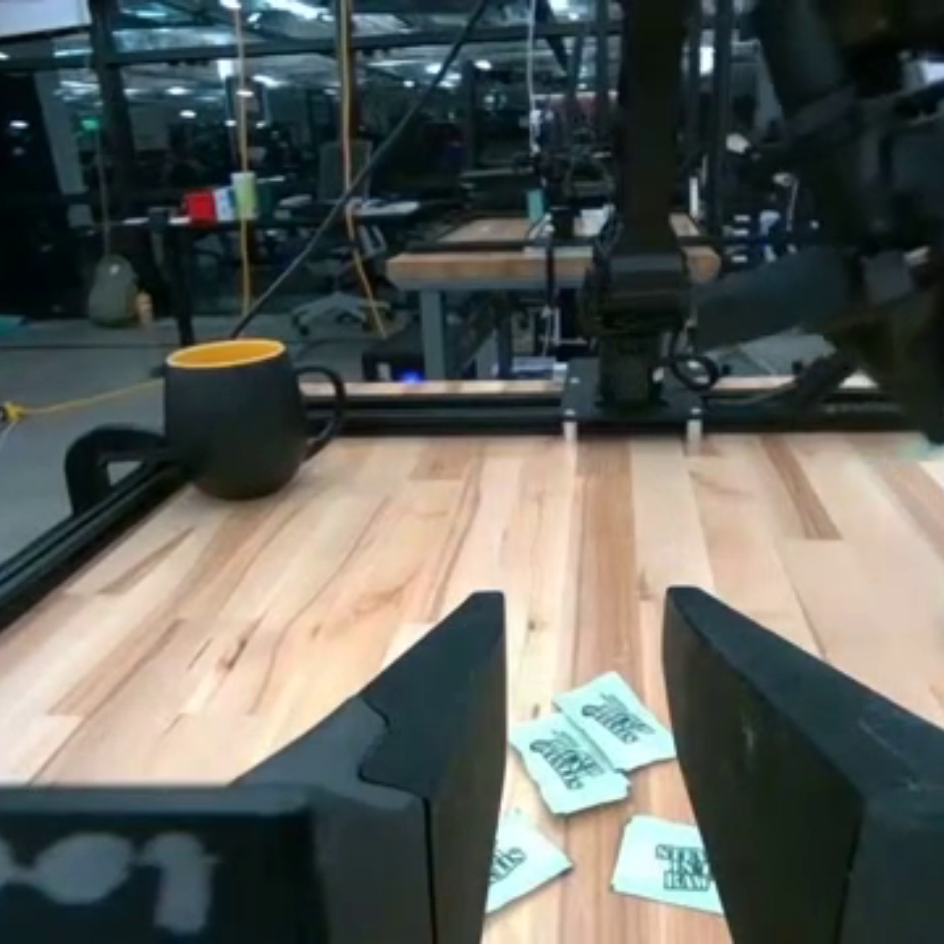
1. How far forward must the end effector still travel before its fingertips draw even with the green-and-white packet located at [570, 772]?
19.1cm or so.
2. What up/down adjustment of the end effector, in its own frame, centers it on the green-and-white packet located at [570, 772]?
You'd move 17.6cm down.
